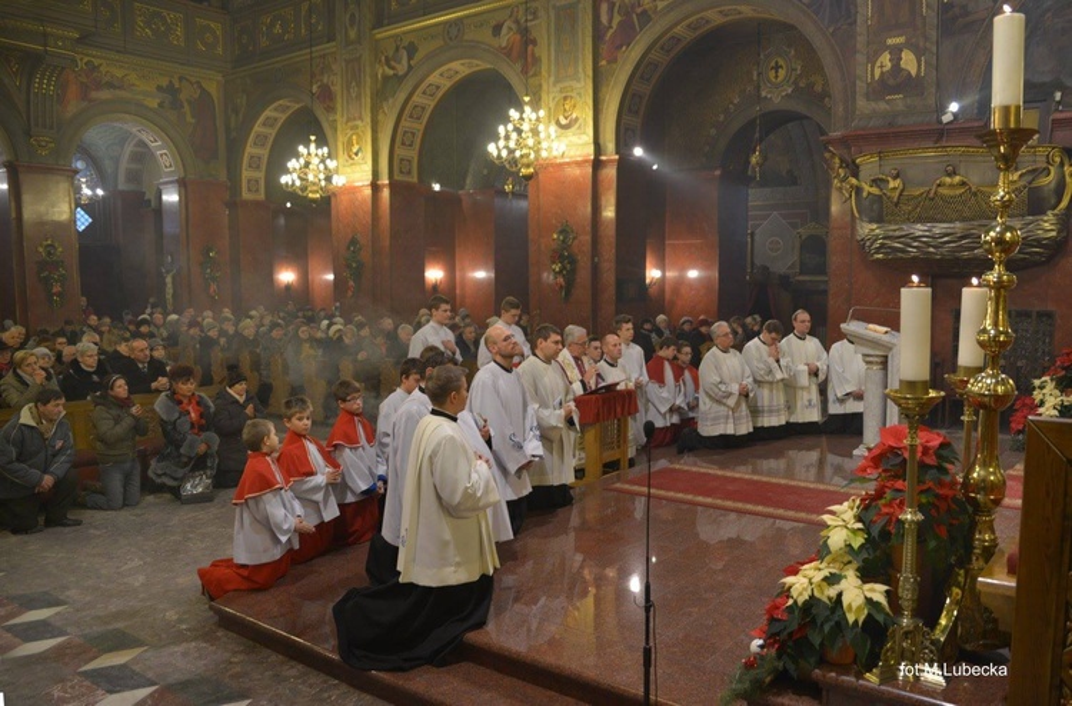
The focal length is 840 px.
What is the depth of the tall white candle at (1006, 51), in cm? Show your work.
Endpoints: (1006, 7), (1005, 106)
True span ≈ 34.5 cm
Span in pixels = sqrt((1006 - 1005)^2 + (106 - 7)^2) = 99 px
Depth = focal length * true span / span in pixels = 840 * 34.5 / 99 = 292.7 cm
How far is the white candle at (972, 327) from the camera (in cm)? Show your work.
Endpoints: (975, 286), (970, 369)
True span ≈ 35.0 cm
Span in pixels = sqrt((975 - 970)^2 + (369 - 286)^2) = 83 px
Depth = focal length * true span / span in pixels = 840 * 35.0 / 83 = 354.2 cm
